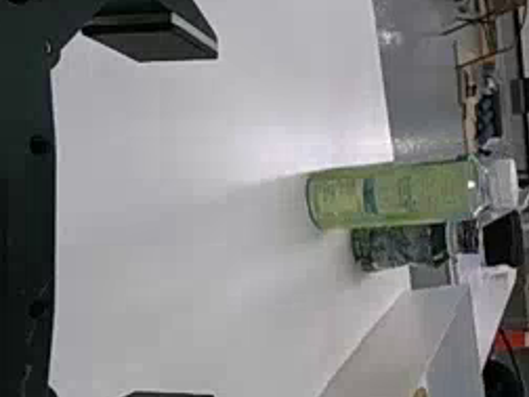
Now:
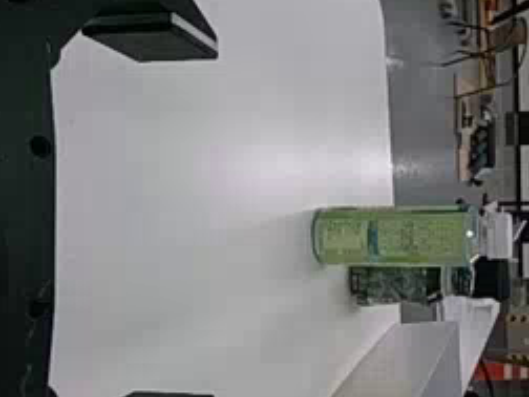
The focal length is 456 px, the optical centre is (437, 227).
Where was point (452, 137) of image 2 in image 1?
[456, 108]
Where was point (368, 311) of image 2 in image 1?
[375, 278]
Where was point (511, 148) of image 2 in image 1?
[518, 116]
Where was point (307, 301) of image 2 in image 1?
[308, 267]
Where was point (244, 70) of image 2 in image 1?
[214, 22]
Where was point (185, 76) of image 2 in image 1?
hidden
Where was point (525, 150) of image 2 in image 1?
out of view
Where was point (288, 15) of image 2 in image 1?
out of view
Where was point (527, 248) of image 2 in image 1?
out of view
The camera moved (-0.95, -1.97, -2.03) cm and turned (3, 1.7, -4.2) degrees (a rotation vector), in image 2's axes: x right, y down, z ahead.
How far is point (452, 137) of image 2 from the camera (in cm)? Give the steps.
Same point in image 1: (456, 108)
Lens distortion: small
Corrected for the turn = (456, 108) rotated by (-3, -1.7, 4.2) degrees = (450, 134)
Parallax in y = 134 - 137 = -3 px, too small to triangulate
Estimated depth ~ 464.6 cm
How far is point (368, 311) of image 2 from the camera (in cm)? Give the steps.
Same point in image 1: (375, 278)
Lens distortion: small
Corrected for the turn = (375, 278) rotated by (-3, -1.7, 4.2) degrees = (356, 297)
Parallax in y = 297 - 311 = -14 px
Pixels from centre = 297 - 227 = 70 px
Depth = (focal length * move down - pixels from centre * move ahead) / parallax = (456 * (-1.97) - 70 * (-2.03)) / (-14) = (-898.32 - (-142.1)) / (-14) = -756.22 / (-14) = 54.0 cm
